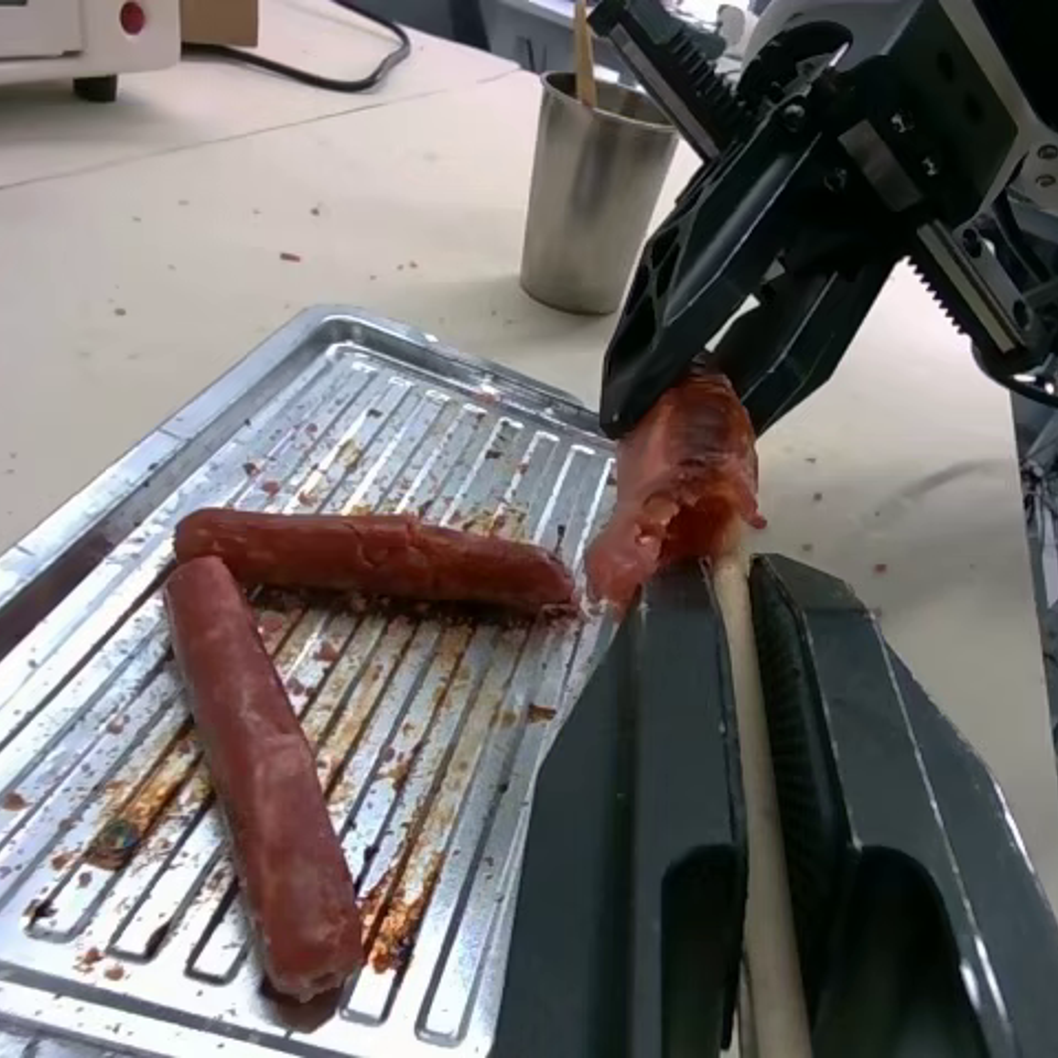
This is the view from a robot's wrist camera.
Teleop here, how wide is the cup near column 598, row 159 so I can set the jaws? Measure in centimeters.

Around 5 cm

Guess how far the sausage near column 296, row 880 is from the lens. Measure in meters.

Around 0.14 m

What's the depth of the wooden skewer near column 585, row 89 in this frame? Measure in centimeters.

Around 35 cm

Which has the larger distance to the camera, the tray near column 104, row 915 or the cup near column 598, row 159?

The cup

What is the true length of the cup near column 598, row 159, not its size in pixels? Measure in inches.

Around 4 in

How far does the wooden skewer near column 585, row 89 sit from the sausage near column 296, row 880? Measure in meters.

Around 0.32 m

